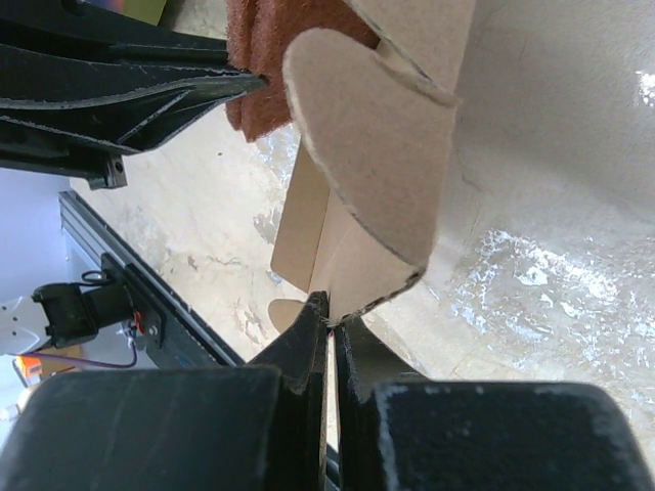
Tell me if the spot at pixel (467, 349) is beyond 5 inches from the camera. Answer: Yes.
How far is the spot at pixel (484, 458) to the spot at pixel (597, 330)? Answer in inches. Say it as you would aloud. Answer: Ten inches.
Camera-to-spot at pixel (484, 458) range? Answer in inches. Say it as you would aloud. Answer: One inch.
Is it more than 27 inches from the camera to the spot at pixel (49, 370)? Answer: Yes.
